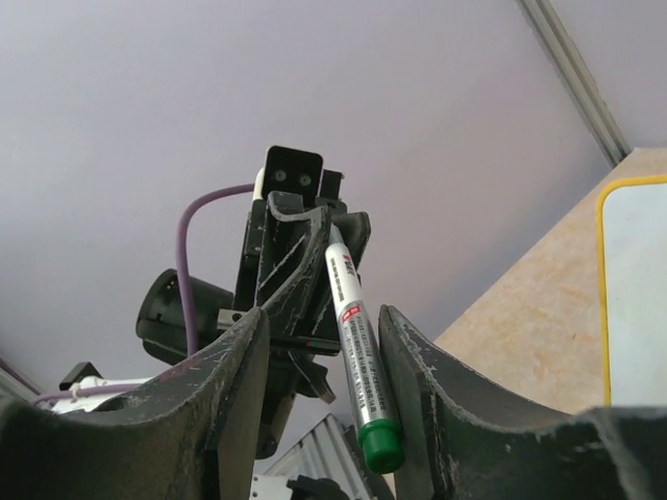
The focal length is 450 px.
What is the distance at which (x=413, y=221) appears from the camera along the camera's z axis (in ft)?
2.586

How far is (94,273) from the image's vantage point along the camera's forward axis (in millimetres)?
682

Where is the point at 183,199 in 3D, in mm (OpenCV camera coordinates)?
(-230, -77, 694)

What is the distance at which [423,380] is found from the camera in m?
0.089

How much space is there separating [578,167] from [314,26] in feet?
1.807

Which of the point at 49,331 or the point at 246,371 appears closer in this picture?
the point at 246,371

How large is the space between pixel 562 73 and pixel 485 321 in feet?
1.530

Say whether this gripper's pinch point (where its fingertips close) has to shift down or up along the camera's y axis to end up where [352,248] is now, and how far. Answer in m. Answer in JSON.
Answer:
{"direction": "up", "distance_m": 0.022}

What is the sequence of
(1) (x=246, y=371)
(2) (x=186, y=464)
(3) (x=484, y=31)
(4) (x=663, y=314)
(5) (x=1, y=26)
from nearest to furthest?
(2) (x=186, y=464)
(1) (x=246, y=371)
(4) (x=663, y=314)
(5) (x=1, y=26)
(3) (x=484, y=31)

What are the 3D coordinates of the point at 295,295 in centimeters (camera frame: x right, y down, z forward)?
(-1.7, 2.1, 20.5)

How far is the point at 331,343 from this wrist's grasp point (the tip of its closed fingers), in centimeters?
9.6

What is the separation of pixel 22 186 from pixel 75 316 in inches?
7.97

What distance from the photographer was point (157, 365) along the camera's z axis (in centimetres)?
72.6

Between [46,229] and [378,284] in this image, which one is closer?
[46,229]

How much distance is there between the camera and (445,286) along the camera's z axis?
2.706 feet

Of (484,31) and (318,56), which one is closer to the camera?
(318,56)

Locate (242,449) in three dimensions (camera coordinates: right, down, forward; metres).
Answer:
(-0.020, 0.043, 0.097)

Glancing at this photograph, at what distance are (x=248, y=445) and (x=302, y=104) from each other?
0.665 metres

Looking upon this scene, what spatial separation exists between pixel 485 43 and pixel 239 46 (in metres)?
0.411

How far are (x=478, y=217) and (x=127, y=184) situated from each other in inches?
23.20

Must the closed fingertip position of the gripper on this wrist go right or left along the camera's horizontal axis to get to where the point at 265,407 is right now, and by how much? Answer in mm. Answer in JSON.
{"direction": "left", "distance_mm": 49}

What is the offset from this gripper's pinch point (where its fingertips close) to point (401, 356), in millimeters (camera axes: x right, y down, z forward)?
(19, 3, -45)

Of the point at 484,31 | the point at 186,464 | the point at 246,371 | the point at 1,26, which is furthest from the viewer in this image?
the point at 484,31

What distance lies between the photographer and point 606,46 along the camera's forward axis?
72.2cm

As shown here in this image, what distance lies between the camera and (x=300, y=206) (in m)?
0.280

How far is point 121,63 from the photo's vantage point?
25.17 inches

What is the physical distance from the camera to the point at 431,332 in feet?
2.739
